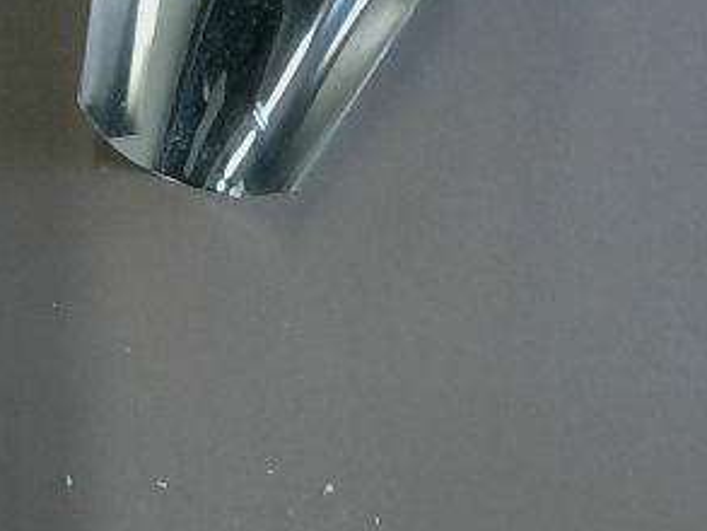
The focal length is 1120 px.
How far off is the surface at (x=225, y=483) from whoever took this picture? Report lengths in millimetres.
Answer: Roughly 351 mm from the viewpoint.
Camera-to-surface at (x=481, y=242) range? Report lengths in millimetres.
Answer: It's roughly 352 mm from the lens.
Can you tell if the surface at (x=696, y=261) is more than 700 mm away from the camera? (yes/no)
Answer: no
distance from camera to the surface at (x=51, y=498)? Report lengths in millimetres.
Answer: 346 mm or so.
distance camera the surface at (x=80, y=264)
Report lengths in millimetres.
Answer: Approximately 340 mm.
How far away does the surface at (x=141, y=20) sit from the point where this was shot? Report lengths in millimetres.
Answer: Depth: 309 mm.
